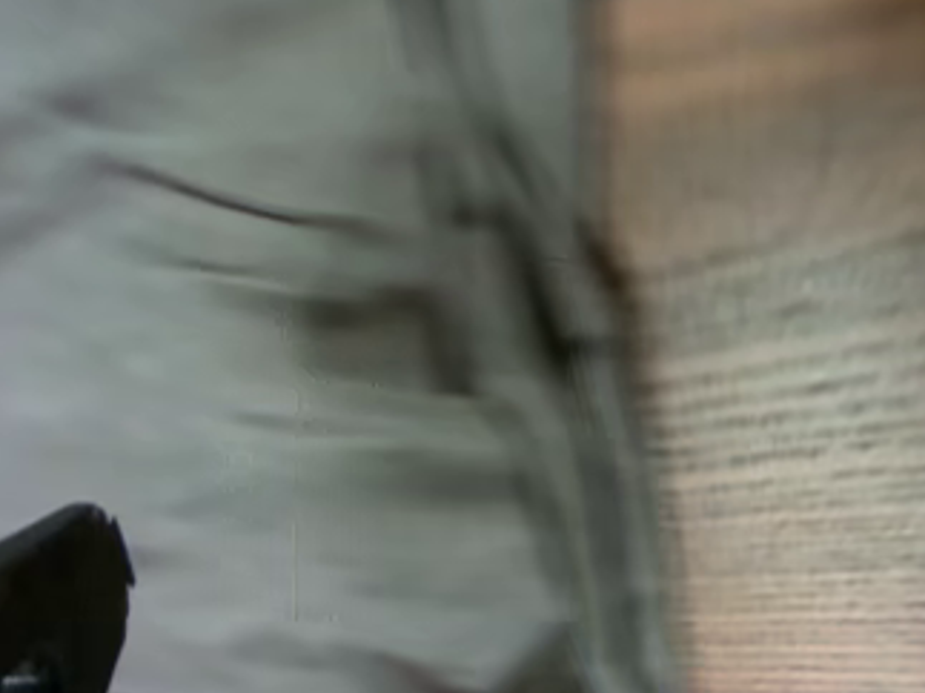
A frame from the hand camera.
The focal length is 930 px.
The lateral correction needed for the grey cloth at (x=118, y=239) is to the left.
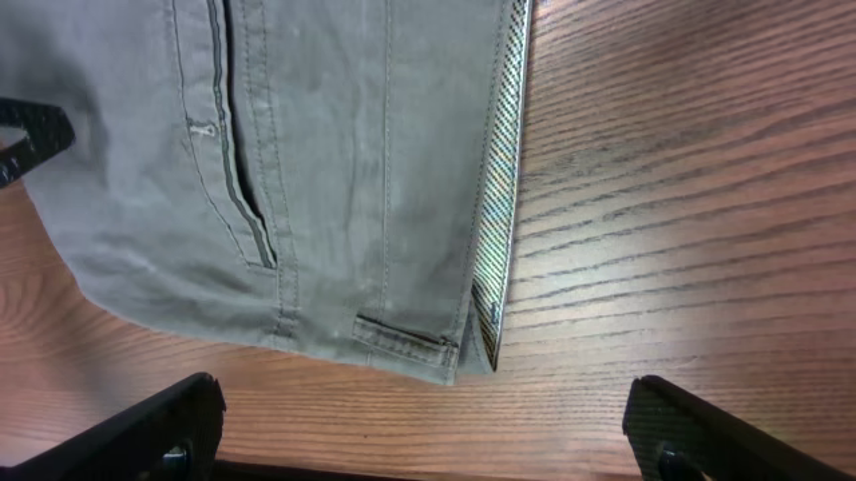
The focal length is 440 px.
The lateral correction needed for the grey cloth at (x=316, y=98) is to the left.
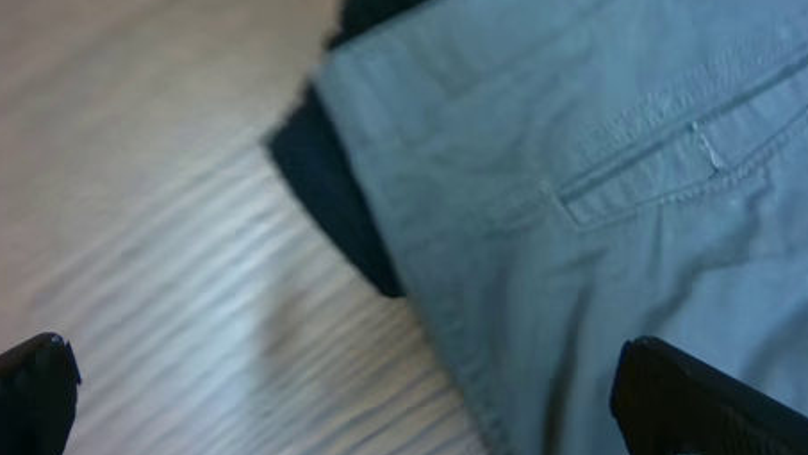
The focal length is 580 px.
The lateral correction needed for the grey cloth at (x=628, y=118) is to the right.
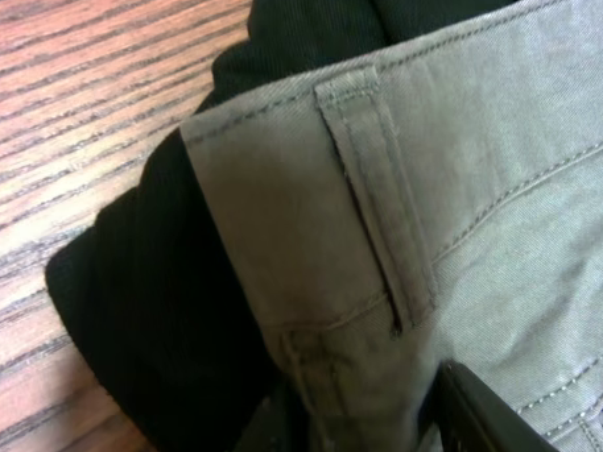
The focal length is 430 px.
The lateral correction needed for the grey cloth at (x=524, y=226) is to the right.
